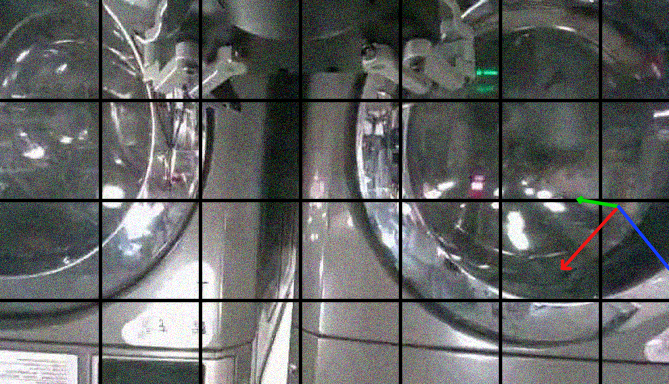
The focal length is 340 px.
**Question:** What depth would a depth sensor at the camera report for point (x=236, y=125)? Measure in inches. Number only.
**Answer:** 21.1

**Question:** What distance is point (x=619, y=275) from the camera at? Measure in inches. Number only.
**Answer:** 19.5

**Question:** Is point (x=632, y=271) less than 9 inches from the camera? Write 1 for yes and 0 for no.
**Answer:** 0

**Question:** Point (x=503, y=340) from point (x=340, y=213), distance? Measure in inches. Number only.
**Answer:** 12.5

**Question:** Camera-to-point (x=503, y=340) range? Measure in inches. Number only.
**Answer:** 20.3

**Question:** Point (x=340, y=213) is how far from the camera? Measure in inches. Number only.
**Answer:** 21.9

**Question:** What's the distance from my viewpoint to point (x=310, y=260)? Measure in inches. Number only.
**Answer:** 22.9

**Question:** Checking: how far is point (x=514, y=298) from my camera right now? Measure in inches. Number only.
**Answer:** 20.0

